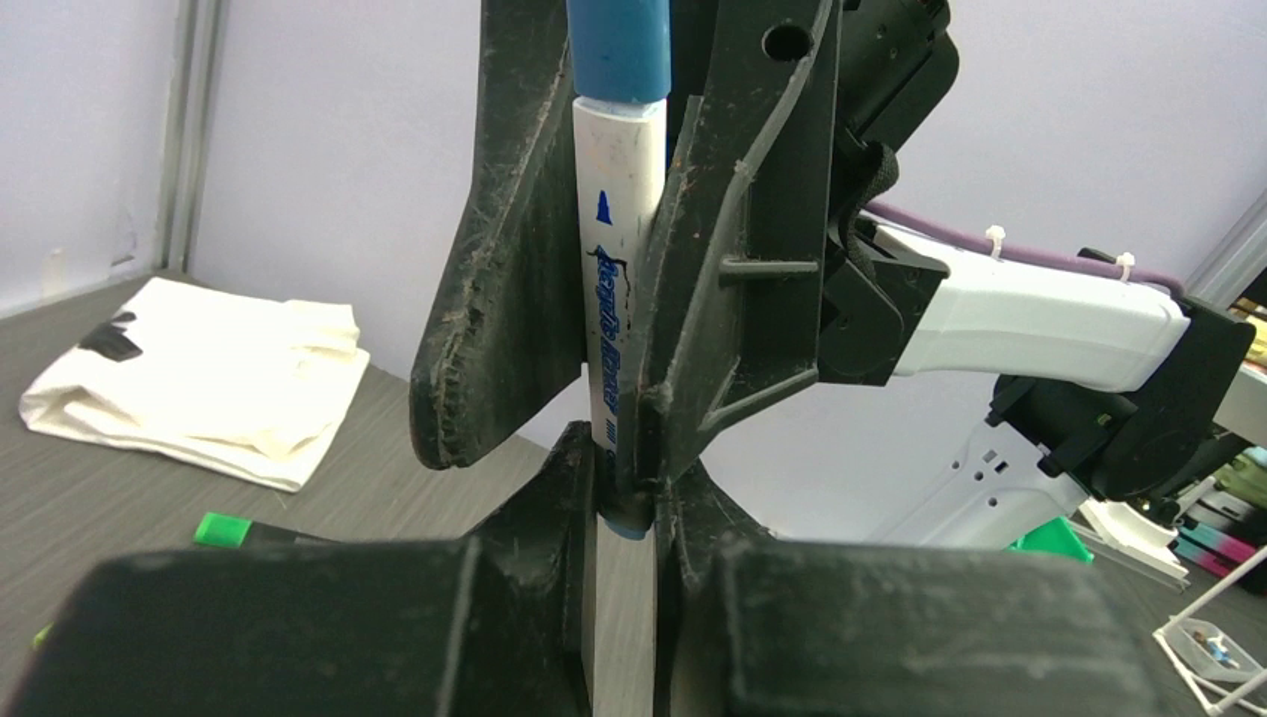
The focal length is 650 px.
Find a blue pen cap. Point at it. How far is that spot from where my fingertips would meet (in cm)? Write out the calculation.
Where the fingertips would meet: at (622, 440), depth ≈ 14.9 cm
Blue pen cap: at (617, 29), depth ≈ 8.1 cm
Forward = object depth - fingertip depth = 8.1 - 14.9 = -6.8 cm
Right of the fingertips ≈ 0.0 cm
Down from the fingertips ≈ -6.0 cm
Total distance = sqrt(forward^2 + right^2 + down^2) = sqrt((-6.8)^2 + 0.0^2 + (-6.0)^2) = 9.1 cm
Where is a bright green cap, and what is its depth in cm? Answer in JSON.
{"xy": [221, 529], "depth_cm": 48.2}
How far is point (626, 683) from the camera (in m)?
0.536
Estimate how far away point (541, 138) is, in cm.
9.9
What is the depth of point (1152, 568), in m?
1.158
